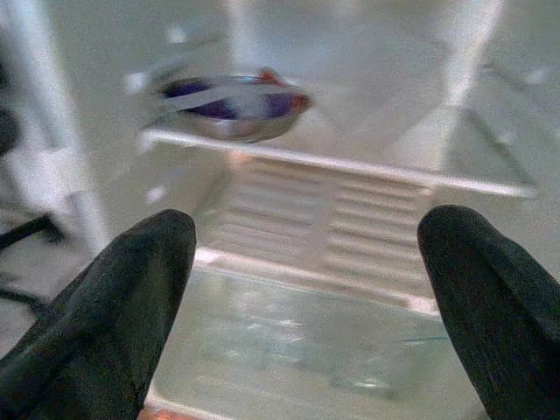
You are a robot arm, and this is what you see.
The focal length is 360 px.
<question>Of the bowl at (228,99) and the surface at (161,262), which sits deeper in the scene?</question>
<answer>The bowl at (228,99)</answer>
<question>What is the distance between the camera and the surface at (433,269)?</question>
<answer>~94 millimetres</answer>
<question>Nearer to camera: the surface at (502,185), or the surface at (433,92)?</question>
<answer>The surface at (502,185)</answer>
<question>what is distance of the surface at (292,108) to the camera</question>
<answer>~347 millimetres</answer>
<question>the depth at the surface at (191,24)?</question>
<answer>~400 millimetres</answer>
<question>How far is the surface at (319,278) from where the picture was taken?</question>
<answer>~417 millimetres</answer>
